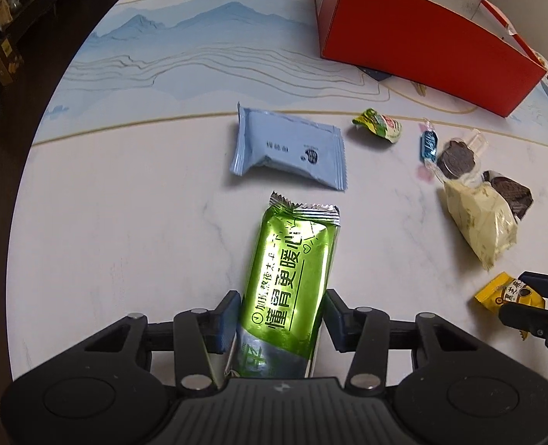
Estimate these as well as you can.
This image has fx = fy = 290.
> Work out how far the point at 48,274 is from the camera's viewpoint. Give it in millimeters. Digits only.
159
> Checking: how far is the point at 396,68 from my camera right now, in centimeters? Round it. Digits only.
27
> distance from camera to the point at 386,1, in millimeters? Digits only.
190
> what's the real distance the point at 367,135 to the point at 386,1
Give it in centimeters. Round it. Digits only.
13
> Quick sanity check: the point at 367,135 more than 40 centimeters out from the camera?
no
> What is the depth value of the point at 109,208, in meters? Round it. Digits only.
0.18
